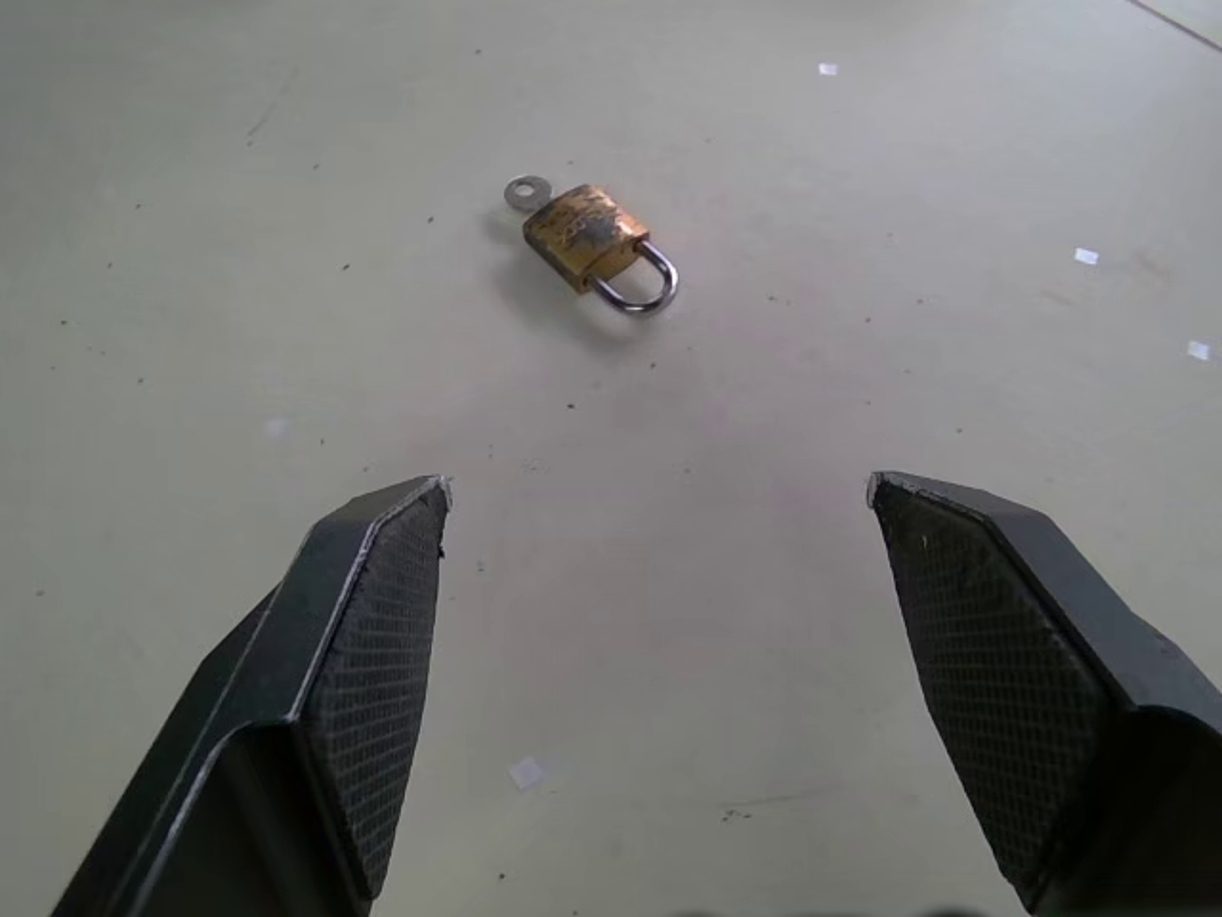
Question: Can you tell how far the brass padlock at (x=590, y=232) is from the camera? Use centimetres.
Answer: about 17.3 cm

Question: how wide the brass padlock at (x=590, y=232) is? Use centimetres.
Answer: about 2.1 cm

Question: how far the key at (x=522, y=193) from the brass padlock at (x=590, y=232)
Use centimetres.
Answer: about 3.1 cm

